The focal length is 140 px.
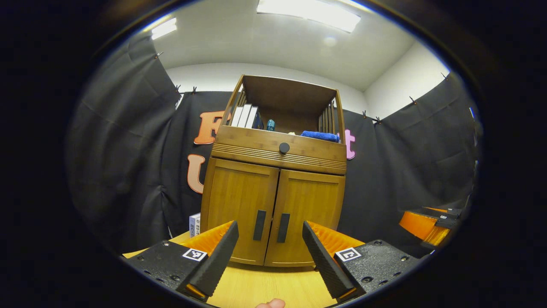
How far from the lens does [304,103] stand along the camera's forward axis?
887 mm

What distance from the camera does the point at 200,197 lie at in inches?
35.34

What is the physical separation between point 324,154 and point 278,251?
495mm

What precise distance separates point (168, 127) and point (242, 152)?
37.27 inches

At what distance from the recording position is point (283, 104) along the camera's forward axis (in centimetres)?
93.2

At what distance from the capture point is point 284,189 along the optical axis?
496 millimetres

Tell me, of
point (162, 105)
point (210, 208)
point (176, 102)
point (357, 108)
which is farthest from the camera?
point (357, 108)

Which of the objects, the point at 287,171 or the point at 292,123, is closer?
the point at 287,171

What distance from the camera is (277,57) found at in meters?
1.722

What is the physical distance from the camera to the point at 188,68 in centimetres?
176.1

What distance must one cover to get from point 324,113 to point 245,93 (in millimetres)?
582

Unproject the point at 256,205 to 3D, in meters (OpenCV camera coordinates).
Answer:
(-0.060, 0.205, 0.479)

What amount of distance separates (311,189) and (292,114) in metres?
0.721

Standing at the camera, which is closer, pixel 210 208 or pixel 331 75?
pixel 210 208

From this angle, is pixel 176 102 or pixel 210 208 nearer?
pixel 210 208

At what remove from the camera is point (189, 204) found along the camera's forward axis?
0.903 m

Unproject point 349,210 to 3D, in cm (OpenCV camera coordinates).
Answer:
(59.2, 46.5, 85.2)

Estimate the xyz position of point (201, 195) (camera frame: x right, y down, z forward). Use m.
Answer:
(-0.535, 0.335, 0.898)

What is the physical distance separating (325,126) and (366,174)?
58.0 cm

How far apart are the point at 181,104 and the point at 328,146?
4.392 ft

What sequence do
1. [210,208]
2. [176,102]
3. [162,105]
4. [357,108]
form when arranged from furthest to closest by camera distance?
[357,108] > [176,102] > [162,105] > [210,208]

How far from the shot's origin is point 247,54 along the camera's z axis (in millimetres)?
1680

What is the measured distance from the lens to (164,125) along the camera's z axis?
2.921 ft
